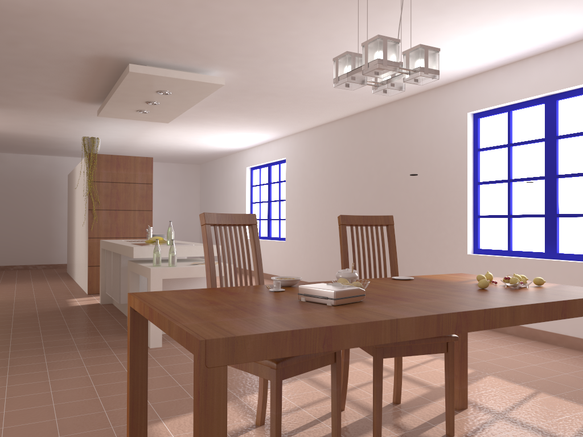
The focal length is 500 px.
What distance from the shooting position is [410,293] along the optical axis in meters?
1.98

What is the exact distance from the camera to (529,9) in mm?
3494

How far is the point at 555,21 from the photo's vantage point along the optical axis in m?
3.70

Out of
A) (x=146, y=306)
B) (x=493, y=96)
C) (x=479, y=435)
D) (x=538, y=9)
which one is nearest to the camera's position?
(x=146, y=306)

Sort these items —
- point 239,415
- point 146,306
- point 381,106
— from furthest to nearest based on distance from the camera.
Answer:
point 381,106 > point 239,415 > point 146,306

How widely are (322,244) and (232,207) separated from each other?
375 cm

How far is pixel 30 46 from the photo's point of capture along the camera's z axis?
4.27 metres

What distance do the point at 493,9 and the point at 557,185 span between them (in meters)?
1.70

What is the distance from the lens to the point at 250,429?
8.11 feet

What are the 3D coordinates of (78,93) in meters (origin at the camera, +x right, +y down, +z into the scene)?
(-2.45, -1.43, 5.79)

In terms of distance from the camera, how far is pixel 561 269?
421 centimetres

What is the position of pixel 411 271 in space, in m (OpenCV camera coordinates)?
(1.38, 0.61, 5.83)

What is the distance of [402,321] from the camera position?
146 centimetres

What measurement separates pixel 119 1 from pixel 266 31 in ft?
3.57

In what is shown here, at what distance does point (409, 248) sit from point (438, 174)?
95 centimetres

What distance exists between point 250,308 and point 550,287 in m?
1.39

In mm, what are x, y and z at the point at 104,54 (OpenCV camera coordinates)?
(-1651, -1445, 4458)

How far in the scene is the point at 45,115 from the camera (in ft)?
22.8

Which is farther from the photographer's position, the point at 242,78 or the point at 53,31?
the point at 242,78

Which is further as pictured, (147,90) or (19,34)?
(147,90)

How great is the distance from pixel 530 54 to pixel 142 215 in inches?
215

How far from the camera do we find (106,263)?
20.4 feet
